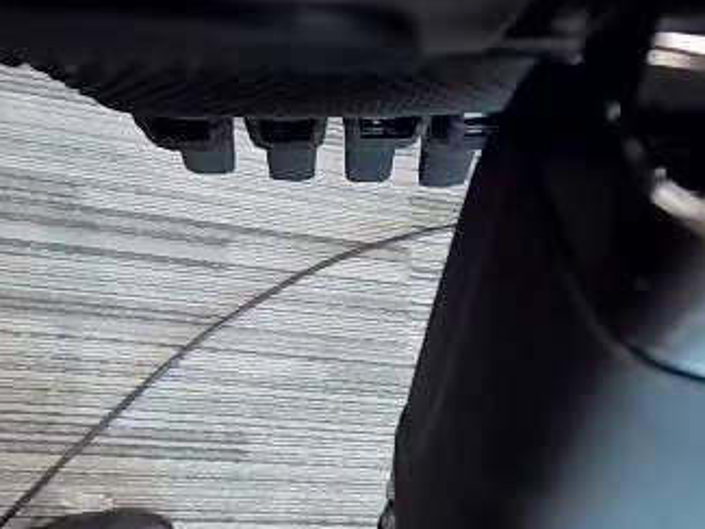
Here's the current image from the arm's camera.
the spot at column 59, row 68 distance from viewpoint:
7 cm
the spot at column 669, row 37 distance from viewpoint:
4 cm
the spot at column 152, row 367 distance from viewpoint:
57 cm
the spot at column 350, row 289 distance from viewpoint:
63 cm
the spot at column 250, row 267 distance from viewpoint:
60 cm
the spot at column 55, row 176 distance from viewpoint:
56 cm
